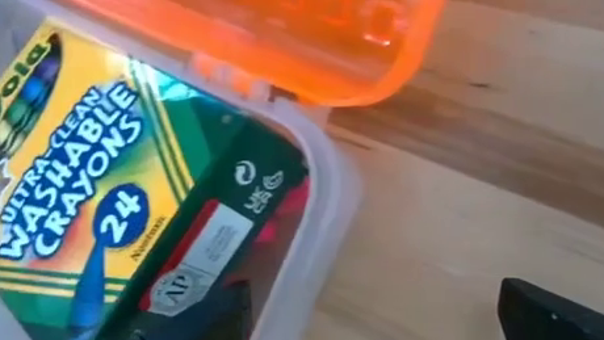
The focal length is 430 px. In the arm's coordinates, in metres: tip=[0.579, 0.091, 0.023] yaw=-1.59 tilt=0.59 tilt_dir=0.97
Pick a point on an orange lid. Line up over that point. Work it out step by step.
Orange lid: at (294, 40)
Spot straight below the gripper: (406, 285)
Offset right in the picture ≈ -0.035 m
Offset up in the picture ≈ 0.075 m
Picture right, in the arm's axes = (cos(yaw), sin(yaw)) = (cos(-1.59), sin(-1.59)) = (-0.019, -1.000)
Picture up, in the arm's axes = (-sin(yaw), cos(yaw)) = (1.000, -0.019)
Move = offset right × picture right + offset up × picture up = -0.035 × (-0.019, -1.000) + 0.075 × (1.000, -0.019) = (0.076, 0.034) m
New position = tip + move = (0.579, 0.091) + (0.076, 0.034) = (0.655, 0.125) m
Length of the move = √(0.076² + 0.034²) = 0.083 m
Lined up to begin with (within 0.02 m)? 0.083 ≥ 0.02, so no
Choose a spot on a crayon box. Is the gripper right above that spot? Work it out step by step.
Crayon box: at (86, 184)
Spot straight below the gripper: (406, 285)
Offset right in the picture ≈ -0.063 m
Offset up in the picture ≈ 0.028 m
Picture right, in the arm's axes = (cos(yaw), sin(yaw)) = (cos(-1.59), sin(-1.59)) = (-0.019, -1.000)
Picture up, in the arm's axes = (-sin(yaw), cos(yaw)) = (1.000, -0.019)
Move = offset right × picture right + offset up × picture up = -0.063 × (-0.019, -1.000) + 0.028 × (1.000, -0.019) = (0.029, 0.062) m
New position = tip + move = (0.579, 0.091) + (0.029, 0.062) = (0.608, 0.153) m
Length of the move = √(0.029² + 0.062²) = 0.068 m
Lined up (within 0.02 m)? 0.068 ≥ 0.02, so no
